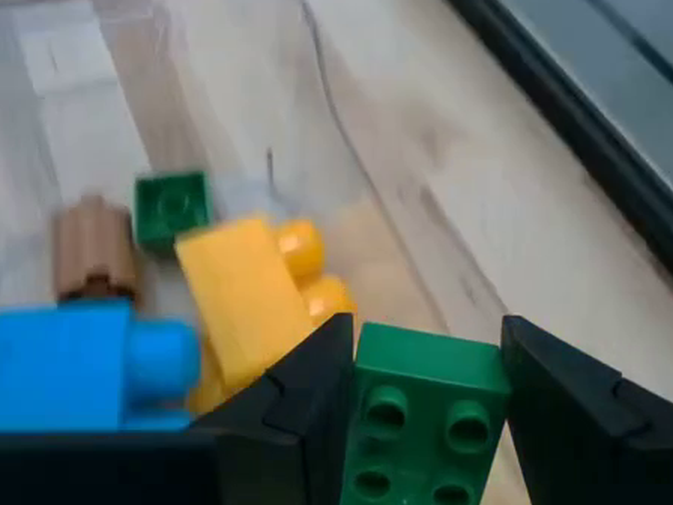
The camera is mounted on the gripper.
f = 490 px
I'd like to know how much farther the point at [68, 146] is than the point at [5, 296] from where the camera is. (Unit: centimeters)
4.1
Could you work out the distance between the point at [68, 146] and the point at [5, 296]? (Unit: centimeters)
8.6
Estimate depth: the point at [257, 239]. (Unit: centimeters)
20.7
